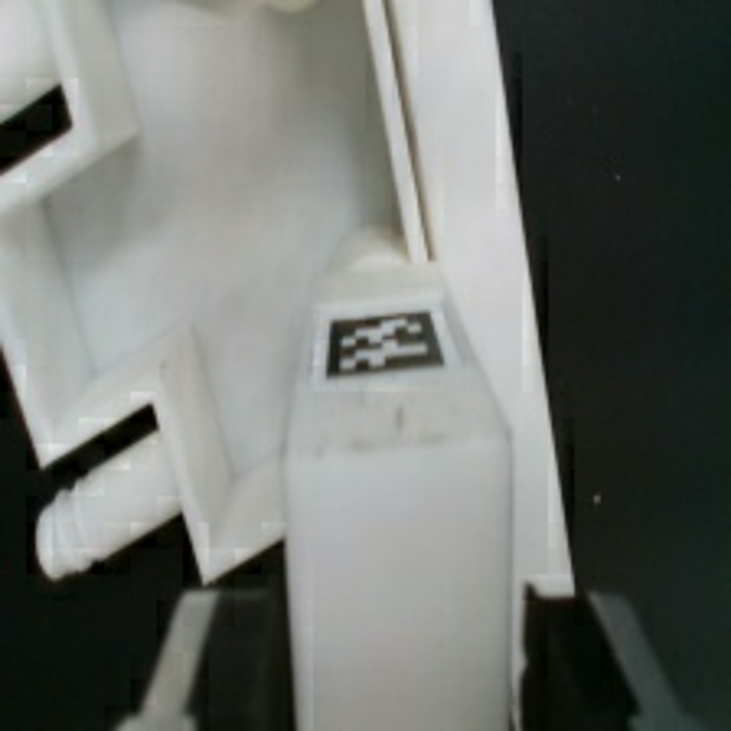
distance from camera to the upright tagged block at 399,507:
6.9 cm
the surface at 513,63 camera distance:
14.6 cm
lens-to-surface at 44,562 distance:
14.9 cm
the surface at 295,181 depth:
14.9 cm
the surface at 491,164 distance from viewpoint:
12.2 cm
depth to the surface at 11,660:
17.4 cm
the surface at 465,422 depth value:
7.1 cm
the surface at 86,465 camera distance:
16.2 cm
